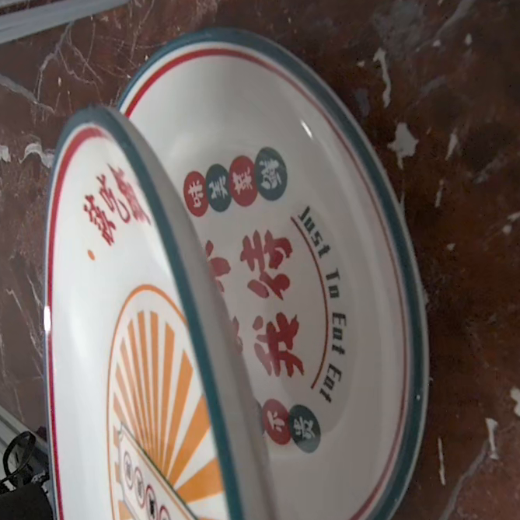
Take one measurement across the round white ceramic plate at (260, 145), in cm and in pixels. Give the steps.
Real span ≈ 16.2 cm
Edges: (212, 30), (391, 514)
Span in the image = √((391 − 212)² + (514 − 30)²) = 516 px
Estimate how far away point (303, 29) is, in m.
0.184
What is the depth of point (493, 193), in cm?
14.8
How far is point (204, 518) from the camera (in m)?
0.132
